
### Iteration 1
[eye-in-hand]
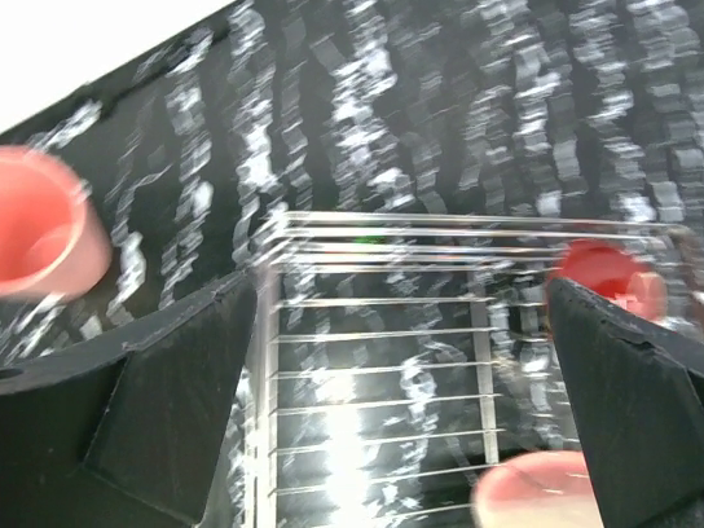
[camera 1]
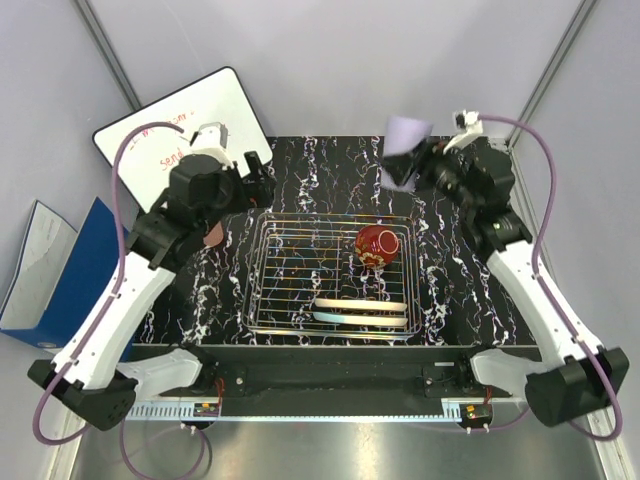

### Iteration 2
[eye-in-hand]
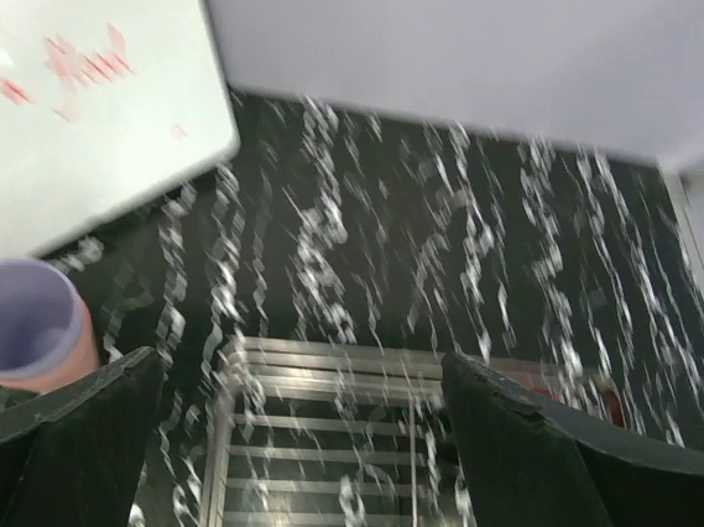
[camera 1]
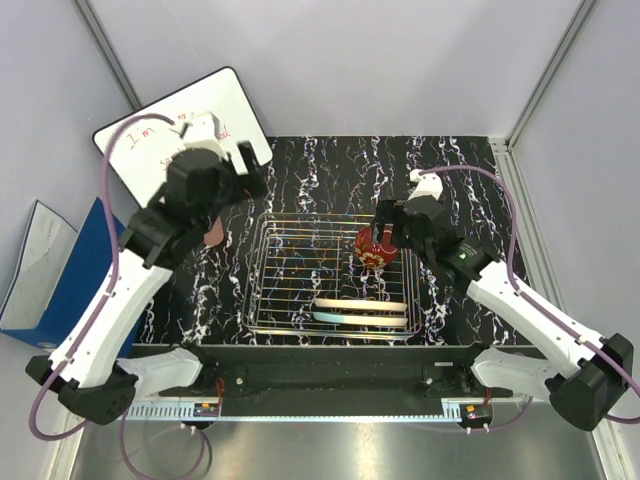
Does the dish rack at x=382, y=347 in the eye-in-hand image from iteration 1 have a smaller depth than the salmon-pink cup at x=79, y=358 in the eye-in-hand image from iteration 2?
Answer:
no
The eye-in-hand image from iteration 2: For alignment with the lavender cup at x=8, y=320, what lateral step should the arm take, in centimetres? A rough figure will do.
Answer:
left 24 cm
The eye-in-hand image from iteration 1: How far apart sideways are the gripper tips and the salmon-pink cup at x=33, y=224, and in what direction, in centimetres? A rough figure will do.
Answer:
left 30 cm
